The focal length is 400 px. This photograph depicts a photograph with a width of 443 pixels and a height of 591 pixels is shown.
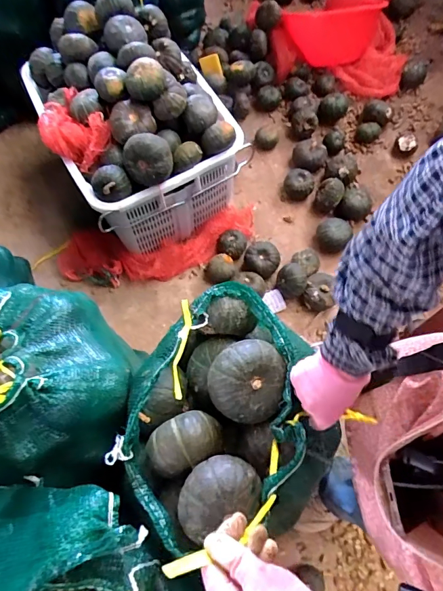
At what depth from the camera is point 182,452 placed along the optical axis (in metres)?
0.508

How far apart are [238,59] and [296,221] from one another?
65.3cm

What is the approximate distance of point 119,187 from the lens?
0.964 metres

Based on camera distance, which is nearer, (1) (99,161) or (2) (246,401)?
(2) (246,401)

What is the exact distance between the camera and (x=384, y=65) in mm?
1571

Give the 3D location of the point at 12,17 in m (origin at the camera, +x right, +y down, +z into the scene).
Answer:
(-0.524, -0.698, 1.004)

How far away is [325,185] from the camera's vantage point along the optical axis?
1.319 meters

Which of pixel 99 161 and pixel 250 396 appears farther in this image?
pixel 99 161

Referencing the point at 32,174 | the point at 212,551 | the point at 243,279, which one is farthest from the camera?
the point at 32,174

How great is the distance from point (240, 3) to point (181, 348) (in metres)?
1.640

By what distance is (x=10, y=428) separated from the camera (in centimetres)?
53.9

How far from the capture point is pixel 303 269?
49.48 inches

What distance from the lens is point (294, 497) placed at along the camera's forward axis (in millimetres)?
516

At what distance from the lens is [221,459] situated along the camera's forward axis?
508 millimetres

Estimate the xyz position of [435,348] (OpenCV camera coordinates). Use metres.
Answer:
(0.253, 0.063, 0.474)

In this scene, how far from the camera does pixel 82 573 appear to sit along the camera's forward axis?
0.482 metres

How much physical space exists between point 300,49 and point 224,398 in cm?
144.4

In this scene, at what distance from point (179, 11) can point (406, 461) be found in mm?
1525

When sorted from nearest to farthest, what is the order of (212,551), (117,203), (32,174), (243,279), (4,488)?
(212,551)
(4,488)
(117,203)
(243,279)
(32,174)

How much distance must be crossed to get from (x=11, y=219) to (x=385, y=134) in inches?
53.46

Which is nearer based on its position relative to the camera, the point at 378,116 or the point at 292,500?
the point at 292,500

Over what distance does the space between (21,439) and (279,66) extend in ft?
5.000

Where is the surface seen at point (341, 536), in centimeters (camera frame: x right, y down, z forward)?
(30.2, 60.9, 101.1)
